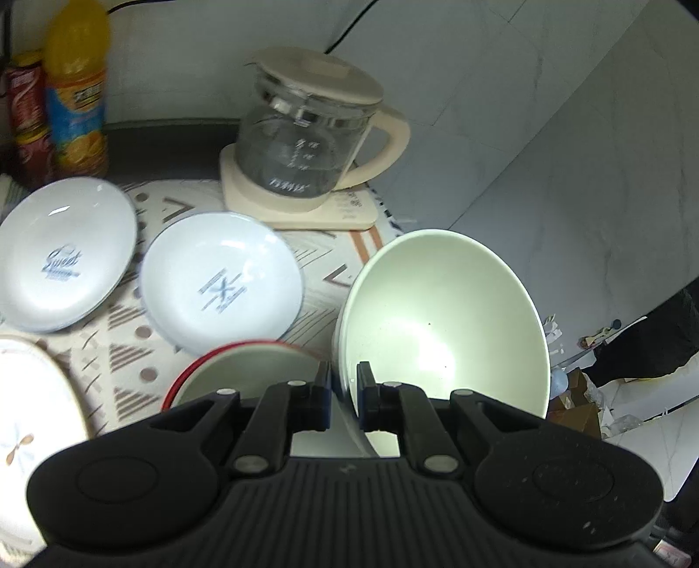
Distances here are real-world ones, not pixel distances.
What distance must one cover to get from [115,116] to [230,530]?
500 mm

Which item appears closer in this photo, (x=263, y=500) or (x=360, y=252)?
(x=263, y=500)

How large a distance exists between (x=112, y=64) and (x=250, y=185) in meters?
0.266

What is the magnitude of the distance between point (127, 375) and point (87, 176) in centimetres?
25.8

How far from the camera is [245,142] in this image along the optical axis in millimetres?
335

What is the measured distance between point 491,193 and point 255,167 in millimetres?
809

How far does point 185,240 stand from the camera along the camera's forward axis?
1.051ft

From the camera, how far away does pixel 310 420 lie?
101 mm

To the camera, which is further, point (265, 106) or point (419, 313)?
point (265, 106)

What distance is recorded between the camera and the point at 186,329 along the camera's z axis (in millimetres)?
292

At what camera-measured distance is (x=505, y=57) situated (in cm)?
46.0

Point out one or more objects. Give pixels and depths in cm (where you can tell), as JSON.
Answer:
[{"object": "red can", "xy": [29, 114]}, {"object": "orange juice bottle", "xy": [77, 83]}, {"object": "red-rimmed bowl", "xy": [245, 376]}, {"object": "glass kettle", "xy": [306, 136]}, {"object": "large white bowl", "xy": [441, 323], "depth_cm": 21.6}]

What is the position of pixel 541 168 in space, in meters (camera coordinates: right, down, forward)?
(0.544, -0.340, 0.747)

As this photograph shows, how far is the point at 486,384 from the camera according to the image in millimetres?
200

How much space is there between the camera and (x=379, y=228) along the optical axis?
0.484 metres

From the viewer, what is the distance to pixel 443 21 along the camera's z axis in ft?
1.210

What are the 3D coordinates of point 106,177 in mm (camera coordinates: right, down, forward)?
(-315, -149, 324)

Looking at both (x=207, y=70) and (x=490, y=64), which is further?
(x=490, y=64)
